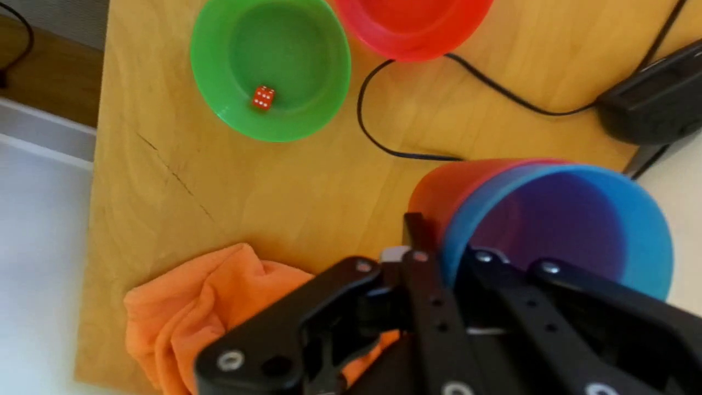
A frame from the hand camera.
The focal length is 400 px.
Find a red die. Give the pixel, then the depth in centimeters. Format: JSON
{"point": [263, 97], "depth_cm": 34.2}
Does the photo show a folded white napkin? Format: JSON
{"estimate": false}
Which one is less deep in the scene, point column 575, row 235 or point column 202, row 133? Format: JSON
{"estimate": "point column 575, row 235"}
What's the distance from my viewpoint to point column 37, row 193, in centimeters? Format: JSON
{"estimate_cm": 87.7}
